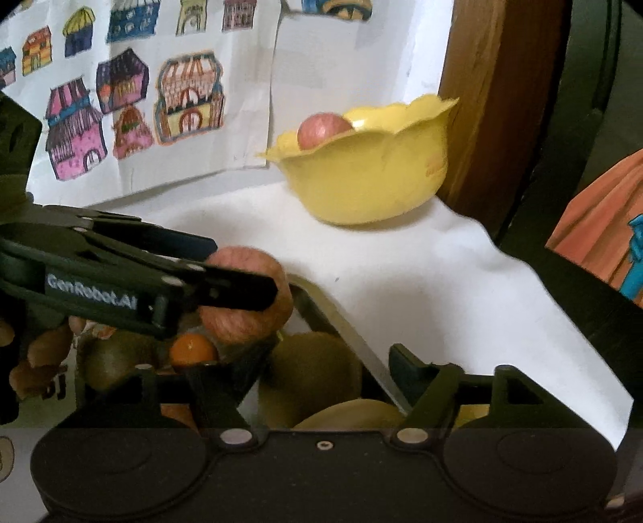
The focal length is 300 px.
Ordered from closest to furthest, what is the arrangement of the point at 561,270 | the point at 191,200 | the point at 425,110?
1. the point at 425,110
2. the point at 191,200
3. the point at 561,270

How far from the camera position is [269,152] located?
1.034 feet

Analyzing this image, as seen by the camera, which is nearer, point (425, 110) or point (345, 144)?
point (345, 144)

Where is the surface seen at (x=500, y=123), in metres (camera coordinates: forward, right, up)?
(0.337, 0.253, 0.222)

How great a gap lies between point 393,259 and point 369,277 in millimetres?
39

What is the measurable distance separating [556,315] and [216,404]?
33.5 centimetres

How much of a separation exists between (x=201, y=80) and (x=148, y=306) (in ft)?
0.968

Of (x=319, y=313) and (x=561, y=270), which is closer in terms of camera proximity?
(x=319, y=313)

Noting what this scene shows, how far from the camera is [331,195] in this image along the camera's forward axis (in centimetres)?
26.0

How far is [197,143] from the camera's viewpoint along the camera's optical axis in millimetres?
302

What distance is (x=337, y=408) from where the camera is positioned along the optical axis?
0.349 feet

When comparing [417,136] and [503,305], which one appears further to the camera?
[503,305]

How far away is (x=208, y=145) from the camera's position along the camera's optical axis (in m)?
0.311

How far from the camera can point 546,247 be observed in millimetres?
519

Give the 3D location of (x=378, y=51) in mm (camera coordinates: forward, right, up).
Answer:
(328, 75, 316)

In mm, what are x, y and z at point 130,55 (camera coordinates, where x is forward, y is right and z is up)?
(192, -197, 225)

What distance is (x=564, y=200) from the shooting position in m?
0.441

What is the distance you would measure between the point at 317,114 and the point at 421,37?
220 millimetres

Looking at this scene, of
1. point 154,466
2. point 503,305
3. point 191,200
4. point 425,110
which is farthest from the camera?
point 191,200

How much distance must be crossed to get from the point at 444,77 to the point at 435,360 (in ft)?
1.201

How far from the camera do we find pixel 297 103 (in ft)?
1.098

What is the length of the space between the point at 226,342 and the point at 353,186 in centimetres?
15.8

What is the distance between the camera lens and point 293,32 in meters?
0.264
